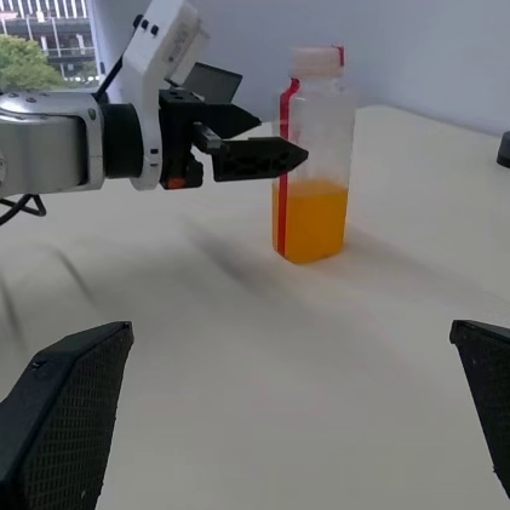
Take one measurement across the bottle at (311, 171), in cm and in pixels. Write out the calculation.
Real span ≈ 15.9 cm
Edges: (303, 264), (322, 48)
Span in the image = √((322 − 303)² + (264 − 48)²) = 217 px
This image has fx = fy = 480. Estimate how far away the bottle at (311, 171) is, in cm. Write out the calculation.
Distance = focal length × real span ÷ span in the image = 480 × 15.9 ÷ 217 = 35.2 cm
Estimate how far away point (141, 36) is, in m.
0.28
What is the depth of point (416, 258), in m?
0.40
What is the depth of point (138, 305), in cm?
34.3
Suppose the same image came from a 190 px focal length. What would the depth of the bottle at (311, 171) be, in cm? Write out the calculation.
Distance = focal length × real span ÷ span in the image = 190 × 15.9 ÷ 217 = 13.9 cm
